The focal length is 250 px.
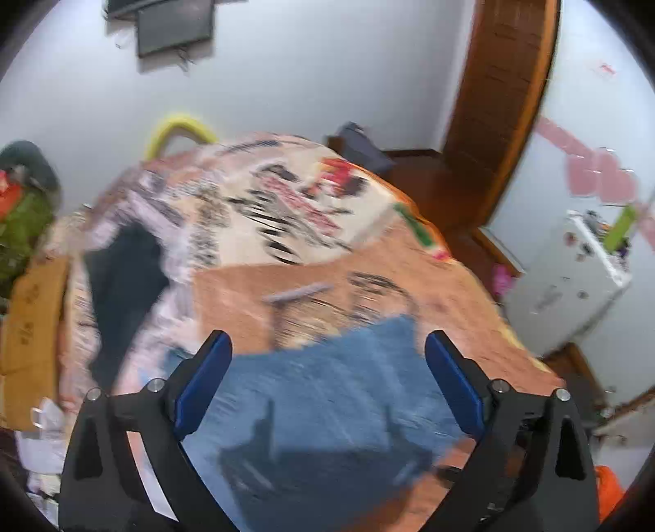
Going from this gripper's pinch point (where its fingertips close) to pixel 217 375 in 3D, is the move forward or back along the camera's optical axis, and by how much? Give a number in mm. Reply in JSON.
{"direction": "back", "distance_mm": 40}

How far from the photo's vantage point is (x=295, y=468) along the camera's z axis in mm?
173

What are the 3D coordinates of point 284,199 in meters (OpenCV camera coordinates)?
(-0.099, -0.146, 0.547)

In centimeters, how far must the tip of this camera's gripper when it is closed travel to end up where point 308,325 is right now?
22.9

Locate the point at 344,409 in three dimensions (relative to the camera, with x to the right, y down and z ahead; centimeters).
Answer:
(1.7, 15.5, 23.6)

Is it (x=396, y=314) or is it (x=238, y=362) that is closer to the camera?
(x=238, y=362)

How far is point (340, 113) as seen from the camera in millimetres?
1493

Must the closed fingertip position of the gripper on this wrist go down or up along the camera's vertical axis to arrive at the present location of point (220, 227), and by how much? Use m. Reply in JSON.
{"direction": "up", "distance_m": 0.105}

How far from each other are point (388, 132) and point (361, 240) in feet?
5.62

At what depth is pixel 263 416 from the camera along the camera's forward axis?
21.7 cm

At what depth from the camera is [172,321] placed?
0.941ft

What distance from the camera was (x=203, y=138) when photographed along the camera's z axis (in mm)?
1185

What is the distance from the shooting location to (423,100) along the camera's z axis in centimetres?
165.5

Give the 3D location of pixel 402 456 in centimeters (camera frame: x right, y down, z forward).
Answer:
(7.4, 19.3, 18.9)

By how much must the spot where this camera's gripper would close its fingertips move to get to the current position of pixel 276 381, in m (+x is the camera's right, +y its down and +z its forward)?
(-0.057, 0.094, 0.121)

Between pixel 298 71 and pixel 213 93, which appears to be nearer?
pixel 213 93

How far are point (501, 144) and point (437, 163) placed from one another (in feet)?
2.33

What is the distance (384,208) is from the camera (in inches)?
20.41

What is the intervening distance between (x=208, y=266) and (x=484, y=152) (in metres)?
2.07

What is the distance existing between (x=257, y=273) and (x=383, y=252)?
0.754 feet

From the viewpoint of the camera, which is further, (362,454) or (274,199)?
(274,199)

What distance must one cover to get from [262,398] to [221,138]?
1.47m

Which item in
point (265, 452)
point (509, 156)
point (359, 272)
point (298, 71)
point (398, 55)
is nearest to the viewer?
point (265, 452)

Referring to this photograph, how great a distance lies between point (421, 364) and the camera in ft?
0.95

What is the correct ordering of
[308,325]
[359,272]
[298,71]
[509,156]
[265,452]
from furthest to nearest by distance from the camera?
[298,71] > [509,156] > [359,272] > [308,325] > [265,452]

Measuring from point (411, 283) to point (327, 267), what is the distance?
14.7 cm

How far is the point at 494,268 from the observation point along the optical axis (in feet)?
3.98
